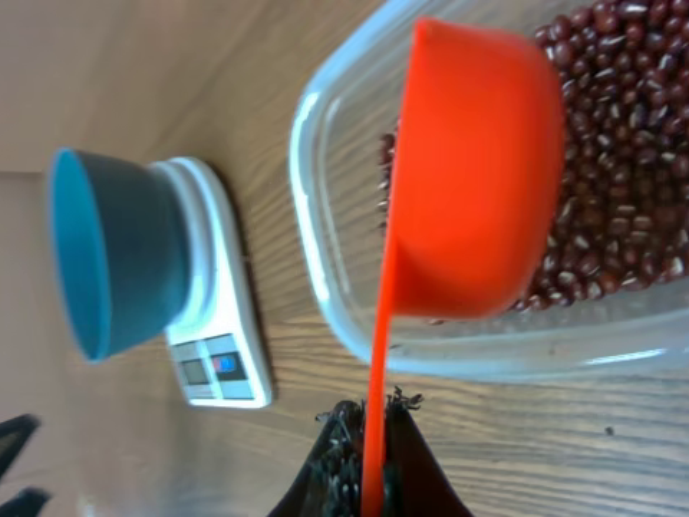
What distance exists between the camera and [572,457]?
0.188 metres

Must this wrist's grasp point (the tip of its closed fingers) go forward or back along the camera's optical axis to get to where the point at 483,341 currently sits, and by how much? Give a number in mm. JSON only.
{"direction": "forward", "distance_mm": 44}

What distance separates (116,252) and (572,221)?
0.918 ft

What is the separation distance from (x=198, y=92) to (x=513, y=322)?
1.183ft

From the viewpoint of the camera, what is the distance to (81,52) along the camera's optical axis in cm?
61.6

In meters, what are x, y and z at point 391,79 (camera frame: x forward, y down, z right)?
(0.168, -0.065, 0.017)

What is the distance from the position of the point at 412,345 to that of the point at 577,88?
103 millimetres

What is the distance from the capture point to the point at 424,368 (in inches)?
5.88

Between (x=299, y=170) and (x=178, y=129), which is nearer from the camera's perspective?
(x=299, y=170)

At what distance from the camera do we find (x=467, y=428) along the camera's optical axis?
228mm

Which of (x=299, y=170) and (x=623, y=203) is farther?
(x=299, y=170)

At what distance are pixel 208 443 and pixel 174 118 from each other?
0.326 meters

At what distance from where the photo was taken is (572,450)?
18.7 centimetres

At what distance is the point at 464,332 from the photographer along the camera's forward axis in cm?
17.1

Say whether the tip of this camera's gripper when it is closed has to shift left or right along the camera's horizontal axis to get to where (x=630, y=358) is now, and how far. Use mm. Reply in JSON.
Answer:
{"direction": "right", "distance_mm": 58}

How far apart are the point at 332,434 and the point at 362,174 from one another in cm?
13.9

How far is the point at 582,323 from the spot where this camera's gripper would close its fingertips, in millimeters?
89

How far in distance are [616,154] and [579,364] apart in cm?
7.6

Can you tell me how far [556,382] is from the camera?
190 millimetres

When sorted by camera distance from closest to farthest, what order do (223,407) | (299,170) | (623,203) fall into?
(623,203) < (299,170) < (223,407)

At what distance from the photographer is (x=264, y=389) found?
36.0 centimetres

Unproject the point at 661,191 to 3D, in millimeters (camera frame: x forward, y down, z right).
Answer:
(132, -20, 95)

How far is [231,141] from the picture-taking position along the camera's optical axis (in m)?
0.383

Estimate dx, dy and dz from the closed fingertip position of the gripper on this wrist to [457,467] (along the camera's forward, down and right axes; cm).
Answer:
(14.1, 7.3, 5.1)

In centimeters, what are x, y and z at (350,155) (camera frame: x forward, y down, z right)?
(19.4, -4.3, 0.3)

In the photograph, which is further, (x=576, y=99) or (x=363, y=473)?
(x=576, y=99)

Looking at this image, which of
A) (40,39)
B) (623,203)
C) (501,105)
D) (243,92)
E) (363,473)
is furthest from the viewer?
(40,39)
